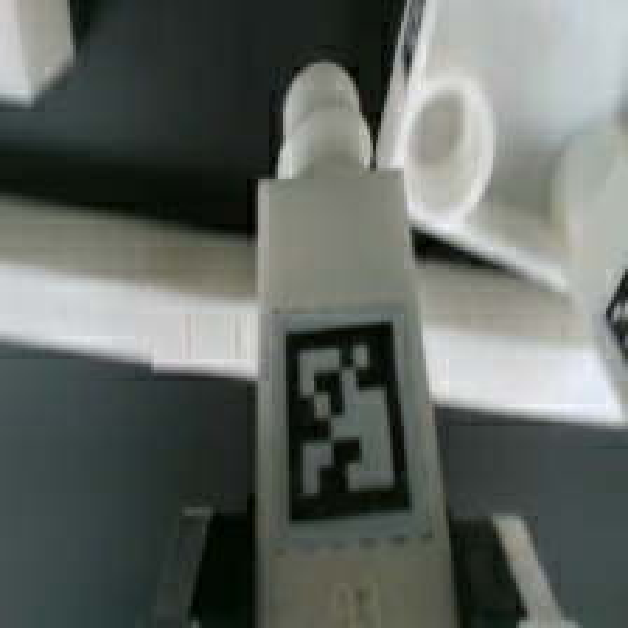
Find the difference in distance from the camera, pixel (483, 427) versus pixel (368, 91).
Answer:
2.2 in
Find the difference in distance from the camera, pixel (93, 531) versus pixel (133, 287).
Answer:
3.9 in
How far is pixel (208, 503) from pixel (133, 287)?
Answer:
4.3 in
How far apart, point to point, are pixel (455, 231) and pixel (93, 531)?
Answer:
9.1 in
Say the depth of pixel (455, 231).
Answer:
6.5 in
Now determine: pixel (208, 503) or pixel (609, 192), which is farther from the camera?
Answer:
pixel (208, 503)
